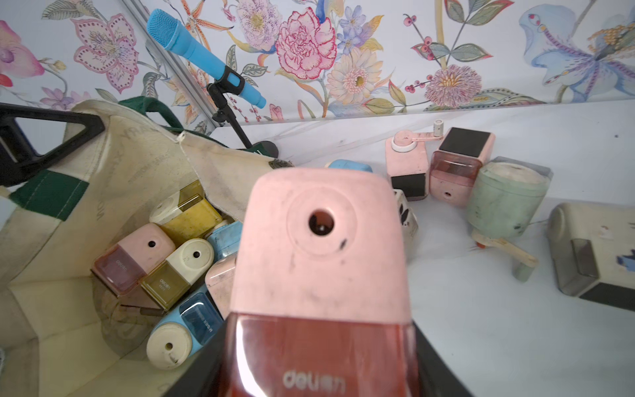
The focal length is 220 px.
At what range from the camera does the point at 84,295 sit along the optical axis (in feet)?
0.97

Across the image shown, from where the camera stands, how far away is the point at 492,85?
391 mm

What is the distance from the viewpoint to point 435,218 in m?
0.31

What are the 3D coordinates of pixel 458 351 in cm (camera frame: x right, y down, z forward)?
(14.7, 14.9, 22.0)

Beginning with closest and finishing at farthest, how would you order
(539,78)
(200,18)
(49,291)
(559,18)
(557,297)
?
1. (557,297)
2. (49,291)
3. (559,18)
4. (539,78)
5. (200,18)

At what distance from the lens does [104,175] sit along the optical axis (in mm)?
259

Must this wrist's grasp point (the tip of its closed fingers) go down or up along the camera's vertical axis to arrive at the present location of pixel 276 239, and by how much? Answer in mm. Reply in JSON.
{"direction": "up", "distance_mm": 36}

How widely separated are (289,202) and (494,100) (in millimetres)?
506

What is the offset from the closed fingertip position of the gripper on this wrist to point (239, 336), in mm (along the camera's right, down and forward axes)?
(-20, -13, -33)

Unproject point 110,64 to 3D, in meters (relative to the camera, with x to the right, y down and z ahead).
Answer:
(-0.520, -0.305, 0.577)

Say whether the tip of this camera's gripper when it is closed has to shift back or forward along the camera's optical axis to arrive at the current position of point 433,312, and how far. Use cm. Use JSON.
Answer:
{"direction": "forward", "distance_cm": 15.0}

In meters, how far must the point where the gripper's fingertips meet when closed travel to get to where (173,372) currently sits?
0.28

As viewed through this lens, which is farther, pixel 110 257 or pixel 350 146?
pixel 350 146

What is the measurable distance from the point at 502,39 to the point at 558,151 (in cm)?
17.8

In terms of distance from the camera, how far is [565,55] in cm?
32.8

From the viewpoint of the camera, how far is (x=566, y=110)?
0.34m

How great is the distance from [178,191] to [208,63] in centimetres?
21.9

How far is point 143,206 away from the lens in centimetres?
33.0

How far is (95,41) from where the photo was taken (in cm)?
54.6

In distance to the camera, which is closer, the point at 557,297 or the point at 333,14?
the point at 557,297

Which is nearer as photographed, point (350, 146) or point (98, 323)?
point (98, 323)

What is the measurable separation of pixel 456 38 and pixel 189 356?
579mm

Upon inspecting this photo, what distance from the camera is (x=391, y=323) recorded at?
0.204 ft

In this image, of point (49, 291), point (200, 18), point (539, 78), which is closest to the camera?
point (49, 291)

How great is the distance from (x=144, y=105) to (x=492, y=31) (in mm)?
506

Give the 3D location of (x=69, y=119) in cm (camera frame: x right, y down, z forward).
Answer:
(-23.9, -6.5, 22.0)

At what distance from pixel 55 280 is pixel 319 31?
54.4 centimetres
